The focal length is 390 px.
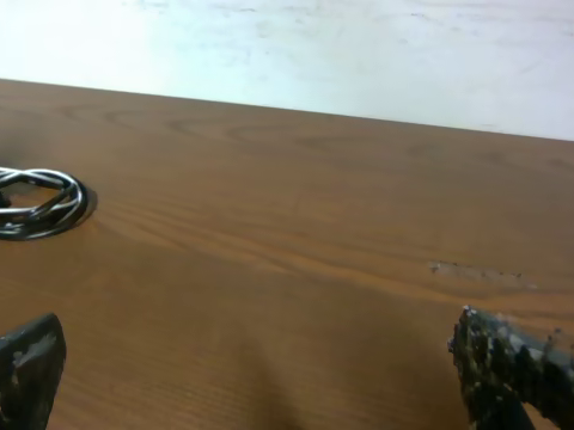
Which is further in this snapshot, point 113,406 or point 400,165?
point 400,165

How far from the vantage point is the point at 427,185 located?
43.4cm

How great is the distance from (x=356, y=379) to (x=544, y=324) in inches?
5.80

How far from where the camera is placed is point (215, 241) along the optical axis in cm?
34.6

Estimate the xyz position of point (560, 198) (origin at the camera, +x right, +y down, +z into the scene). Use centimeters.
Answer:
(27.8, -1.7, 42.1)

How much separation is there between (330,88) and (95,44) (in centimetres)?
39.6

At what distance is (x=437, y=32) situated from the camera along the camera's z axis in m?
0.494

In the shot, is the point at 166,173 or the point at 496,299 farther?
the point at 166,173

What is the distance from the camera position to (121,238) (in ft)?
1.131

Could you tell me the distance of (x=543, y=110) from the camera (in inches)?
20.31

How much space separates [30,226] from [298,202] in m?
0.254

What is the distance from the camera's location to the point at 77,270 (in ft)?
1.014

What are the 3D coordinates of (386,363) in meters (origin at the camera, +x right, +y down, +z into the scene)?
(0.064, 0.097, 0.258)

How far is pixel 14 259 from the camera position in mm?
316

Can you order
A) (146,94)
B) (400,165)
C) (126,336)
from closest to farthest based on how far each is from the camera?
(126,336) < (400,165) < (146,94)

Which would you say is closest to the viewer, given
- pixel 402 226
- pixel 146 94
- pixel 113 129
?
pixel 402 226

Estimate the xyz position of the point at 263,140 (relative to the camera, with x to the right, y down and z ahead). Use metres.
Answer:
(-0.032, -0.098, 0.511)

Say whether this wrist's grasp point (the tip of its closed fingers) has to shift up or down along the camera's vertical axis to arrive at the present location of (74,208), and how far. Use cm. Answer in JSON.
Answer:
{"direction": "up", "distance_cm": 4.1}

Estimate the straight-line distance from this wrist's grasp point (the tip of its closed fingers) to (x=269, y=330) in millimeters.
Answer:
185

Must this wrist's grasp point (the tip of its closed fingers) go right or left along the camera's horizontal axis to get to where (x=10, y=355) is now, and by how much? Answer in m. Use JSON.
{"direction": "left", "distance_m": 0.046}

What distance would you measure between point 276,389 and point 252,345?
3.5cm

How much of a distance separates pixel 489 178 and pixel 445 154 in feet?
0.202

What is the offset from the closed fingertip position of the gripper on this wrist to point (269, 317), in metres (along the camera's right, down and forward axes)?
(-0.004, 0.040, 0.188)

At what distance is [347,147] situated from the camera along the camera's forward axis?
1.641ft

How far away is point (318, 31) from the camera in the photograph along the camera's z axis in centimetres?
52.4

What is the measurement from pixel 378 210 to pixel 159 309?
0.228 metres

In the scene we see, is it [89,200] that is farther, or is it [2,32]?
[2,32]
